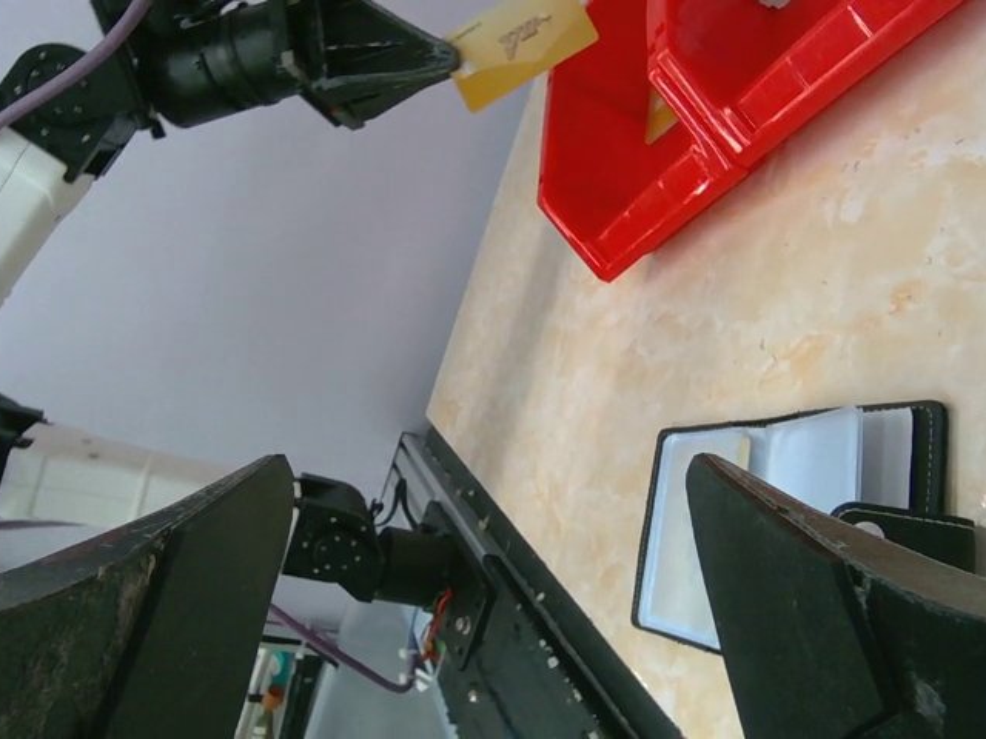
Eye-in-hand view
teleop check: sideways distance from claw to the card holder at (840, 454), in cm? -> right by 12.2
Could you work out how far sideways the hand needs to shift to line up with the tan card at (532, 31), in cm? -> right by 1.9
